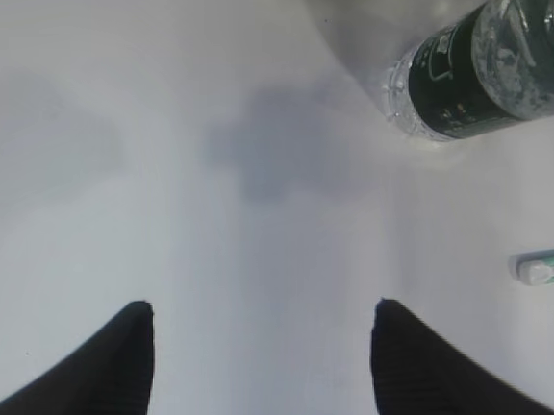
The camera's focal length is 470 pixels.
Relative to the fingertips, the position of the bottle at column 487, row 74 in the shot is higher.
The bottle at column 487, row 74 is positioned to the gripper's right.
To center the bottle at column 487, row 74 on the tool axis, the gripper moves 3.7 inches right and 2.1 inches up.
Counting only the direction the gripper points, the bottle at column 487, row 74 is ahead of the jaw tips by 4.3 inches.
